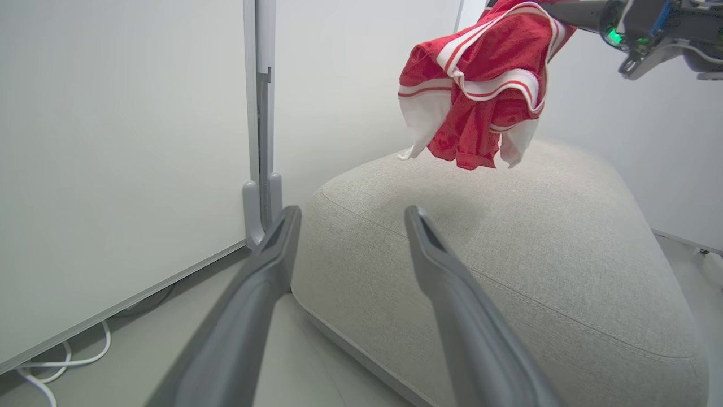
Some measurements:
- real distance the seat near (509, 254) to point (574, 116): 111 centimeters.
